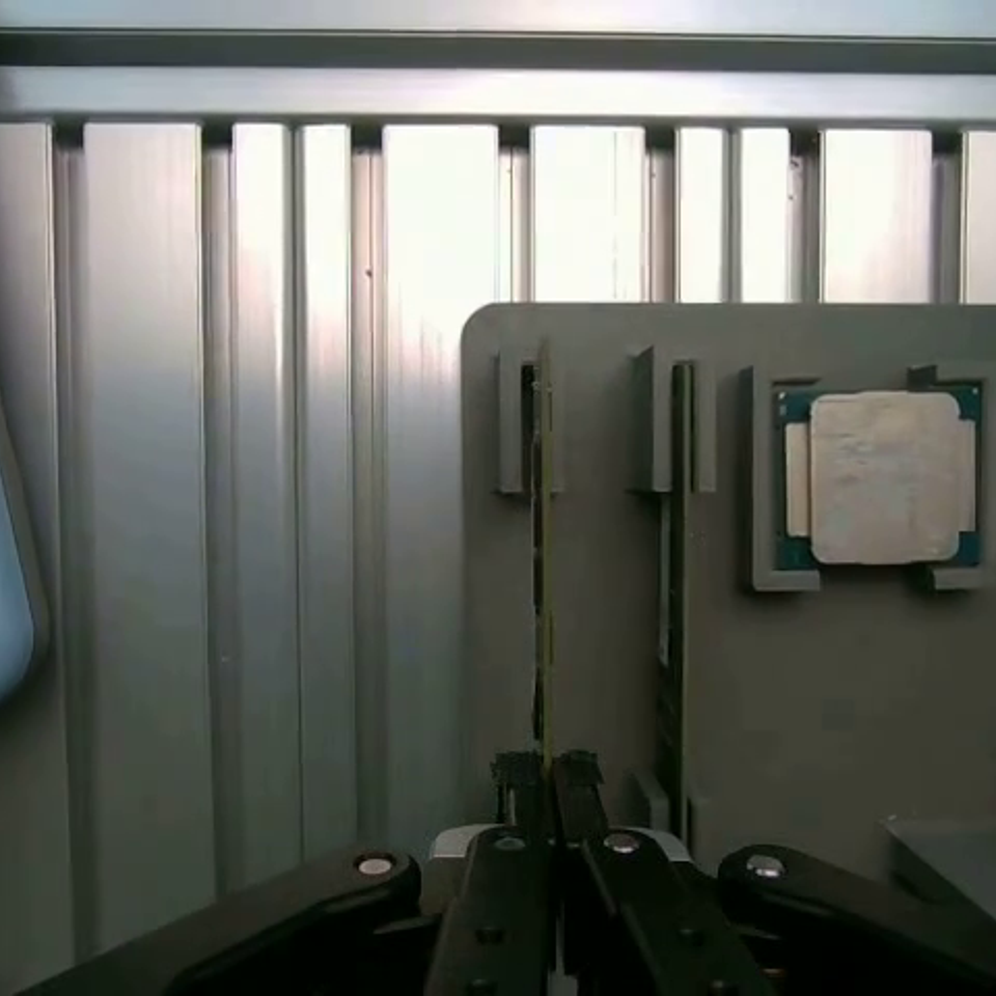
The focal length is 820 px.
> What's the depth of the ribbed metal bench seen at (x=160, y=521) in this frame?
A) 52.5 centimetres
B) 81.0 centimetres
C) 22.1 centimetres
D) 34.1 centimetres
C) 22.1 centimetres
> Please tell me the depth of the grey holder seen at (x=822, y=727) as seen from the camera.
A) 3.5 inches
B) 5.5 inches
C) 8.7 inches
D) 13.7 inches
C) 8.7 inches
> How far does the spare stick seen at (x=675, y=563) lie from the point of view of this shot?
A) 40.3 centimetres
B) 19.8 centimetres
B) 19.8 centimetres
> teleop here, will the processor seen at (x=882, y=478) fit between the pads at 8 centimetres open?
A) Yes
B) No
A) Yes
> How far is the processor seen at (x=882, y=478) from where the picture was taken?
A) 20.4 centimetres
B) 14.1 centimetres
A) 20.4 centimetres
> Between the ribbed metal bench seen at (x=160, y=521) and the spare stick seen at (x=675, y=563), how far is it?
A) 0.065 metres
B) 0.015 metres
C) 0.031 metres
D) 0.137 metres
D) 0.137 metres
